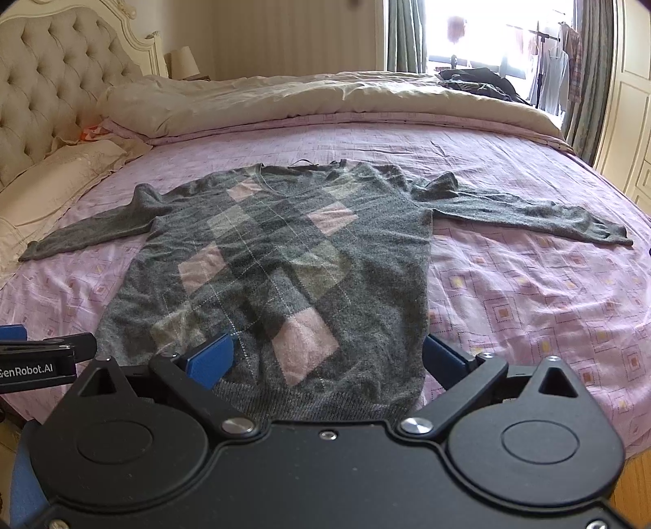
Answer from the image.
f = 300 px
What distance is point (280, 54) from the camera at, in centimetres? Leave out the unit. 197.7
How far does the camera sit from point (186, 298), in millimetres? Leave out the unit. 302
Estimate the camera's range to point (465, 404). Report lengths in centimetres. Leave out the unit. 6.2
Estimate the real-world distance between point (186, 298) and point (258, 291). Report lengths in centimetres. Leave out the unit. 8.2
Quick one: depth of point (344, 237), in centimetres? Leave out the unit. 36.7
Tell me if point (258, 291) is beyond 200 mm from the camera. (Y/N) Y
